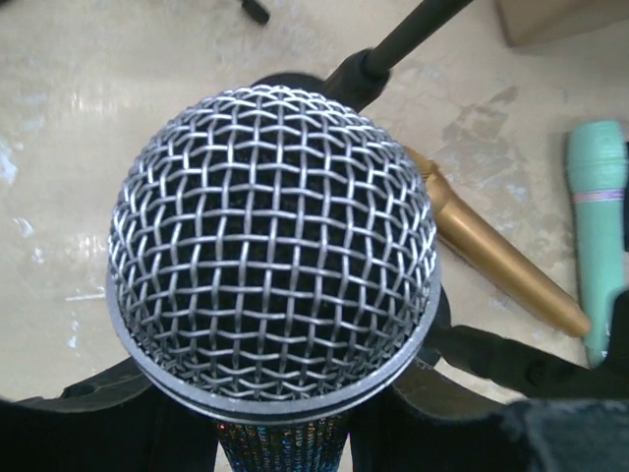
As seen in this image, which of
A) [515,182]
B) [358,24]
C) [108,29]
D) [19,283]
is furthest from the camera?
[515,182]

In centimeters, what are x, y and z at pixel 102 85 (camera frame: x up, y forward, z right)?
(11.3, 31.3, -15.8)

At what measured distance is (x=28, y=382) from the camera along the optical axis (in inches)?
11.45

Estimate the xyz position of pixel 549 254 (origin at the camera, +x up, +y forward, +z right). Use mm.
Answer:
(-17, 391, 218)

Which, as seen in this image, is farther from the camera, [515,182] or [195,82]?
[515,182]

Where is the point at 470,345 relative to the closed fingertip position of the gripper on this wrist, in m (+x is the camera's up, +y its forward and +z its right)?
(-0.029, 0.062, 0.087)

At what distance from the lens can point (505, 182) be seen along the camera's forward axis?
1.260 ft

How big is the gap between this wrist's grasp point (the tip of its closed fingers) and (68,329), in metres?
0.229

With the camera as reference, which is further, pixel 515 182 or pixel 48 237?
pixel 515 182

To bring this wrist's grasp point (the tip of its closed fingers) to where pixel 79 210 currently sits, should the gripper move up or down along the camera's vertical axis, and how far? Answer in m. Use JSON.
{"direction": "up", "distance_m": 0.044}

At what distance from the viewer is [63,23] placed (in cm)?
30.9

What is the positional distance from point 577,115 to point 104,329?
1.500ft

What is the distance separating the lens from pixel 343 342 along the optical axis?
0.063 meters

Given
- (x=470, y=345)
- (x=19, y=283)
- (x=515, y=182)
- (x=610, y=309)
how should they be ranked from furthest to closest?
(x=515, y=182) → (x=19, y=283) → (x=470, y=345) → (x=610, y=309)

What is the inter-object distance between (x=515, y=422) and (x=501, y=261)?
33.2 cm

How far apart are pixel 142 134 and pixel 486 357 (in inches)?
10.88

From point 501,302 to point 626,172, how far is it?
0.510 ft

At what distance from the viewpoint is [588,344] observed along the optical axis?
0.381 m

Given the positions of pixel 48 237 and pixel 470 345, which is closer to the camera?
pixel 470 345

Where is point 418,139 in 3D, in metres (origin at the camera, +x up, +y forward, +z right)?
(0.084, 0.367, 0.090)

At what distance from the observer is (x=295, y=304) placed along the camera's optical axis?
0.061 meters

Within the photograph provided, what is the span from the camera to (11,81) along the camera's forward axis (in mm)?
299

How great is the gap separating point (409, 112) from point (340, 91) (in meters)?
0.173

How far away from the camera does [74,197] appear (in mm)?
304

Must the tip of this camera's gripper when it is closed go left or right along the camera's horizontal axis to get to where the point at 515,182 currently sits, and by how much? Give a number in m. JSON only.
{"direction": "right", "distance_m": 0.193}

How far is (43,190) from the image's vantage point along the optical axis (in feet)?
0.984
